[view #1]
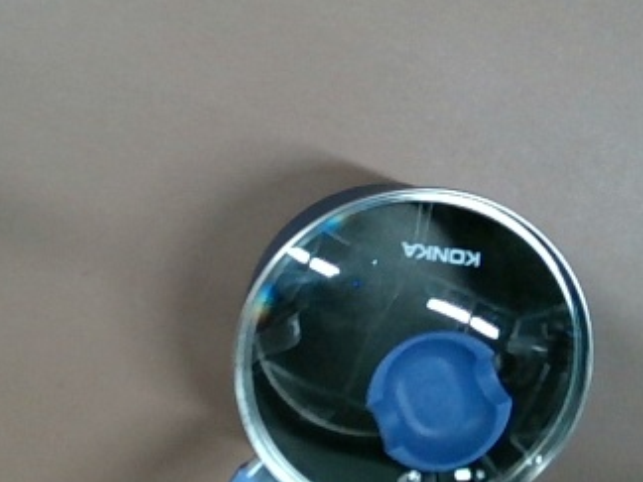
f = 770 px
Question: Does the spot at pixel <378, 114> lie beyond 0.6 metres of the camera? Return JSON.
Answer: {"value": false}

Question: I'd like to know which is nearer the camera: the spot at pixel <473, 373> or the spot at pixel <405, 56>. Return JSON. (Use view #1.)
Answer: {"value": "spot at pixel <473, 373>"}

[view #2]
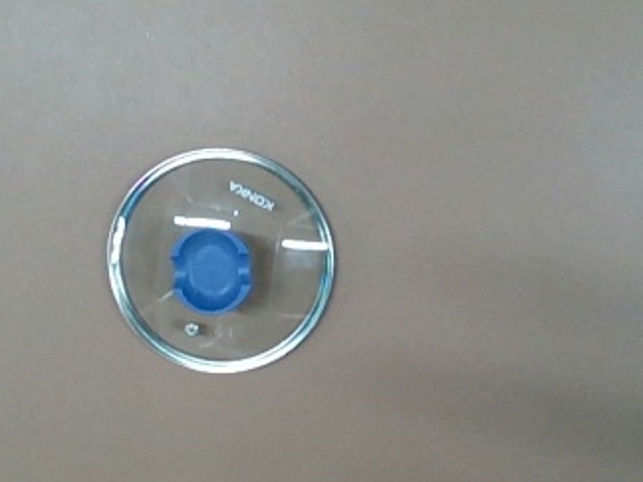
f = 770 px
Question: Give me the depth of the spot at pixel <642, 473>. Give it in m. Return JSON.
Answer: {"value_m": 0.601}

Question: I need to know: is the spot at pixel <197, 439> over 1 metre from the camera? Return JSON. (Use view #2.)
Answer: {"value": false}

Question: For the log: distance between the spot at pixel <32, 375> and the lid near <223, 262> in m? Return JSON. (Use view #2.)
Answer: {"value_m": 0.201}

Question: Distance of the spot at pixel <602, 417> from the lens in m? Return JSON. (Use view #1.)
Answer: {"value_m": 0.473}

